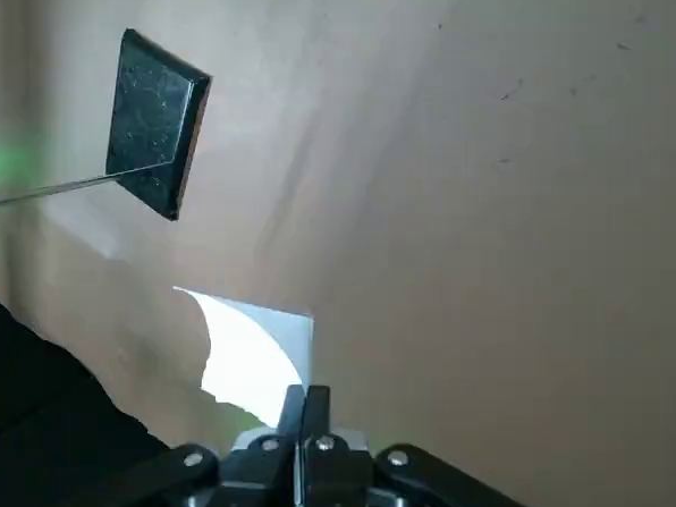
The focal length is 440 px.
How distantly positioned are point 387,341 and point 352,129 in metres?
0.249

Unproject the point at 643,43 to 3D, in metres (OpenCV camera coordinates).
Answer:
(0.230, -0.158, 0.329)

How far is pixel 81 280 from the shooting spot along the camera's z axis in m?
0.777

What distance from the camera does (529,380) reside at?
0.463 m

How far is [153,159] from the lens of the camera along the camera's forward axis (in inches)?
22.48

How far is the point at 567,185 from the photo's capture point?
384mm

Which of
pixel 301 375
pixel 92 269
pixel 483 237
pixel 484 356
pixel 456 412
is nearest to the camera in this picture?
pixel 301 375

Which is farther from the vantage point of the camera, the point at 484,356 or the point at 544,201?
the point at 484,356

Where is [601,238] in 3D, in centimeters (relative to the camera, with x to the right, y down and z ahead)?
(23.3, -1.3, 38.6)

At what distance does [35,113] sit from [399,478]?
800mm

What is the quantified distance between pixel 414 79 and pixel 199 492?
0.395 m

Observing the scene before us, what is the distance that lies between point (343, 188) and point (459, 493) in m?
0.412

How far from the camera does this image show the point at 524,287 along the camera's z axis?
431mm

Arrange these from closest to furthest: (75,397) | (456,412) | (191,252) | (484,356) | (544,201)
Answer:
(544,201) → (484,356) → (456,412) → (191,252) → (75,397)

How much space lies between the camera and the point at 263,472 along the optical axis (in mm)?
96

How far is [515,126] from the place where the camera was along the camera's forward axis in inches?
15.21

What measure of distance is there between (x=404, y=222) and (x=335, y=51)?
7.33 inches

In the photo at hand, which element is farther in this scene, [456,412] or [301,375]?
[456,412]

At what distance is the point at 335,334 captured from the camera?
1.831 feet

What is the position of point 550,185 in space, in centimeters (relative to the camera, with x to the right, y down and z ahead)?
(18.9, -6.1, 39.0)

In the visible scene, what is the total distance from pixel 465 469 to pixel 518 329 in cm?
21.2

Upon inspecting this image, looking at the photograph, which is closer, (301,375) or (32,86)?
(301,375)

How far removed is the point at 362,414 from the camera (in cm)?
58.6
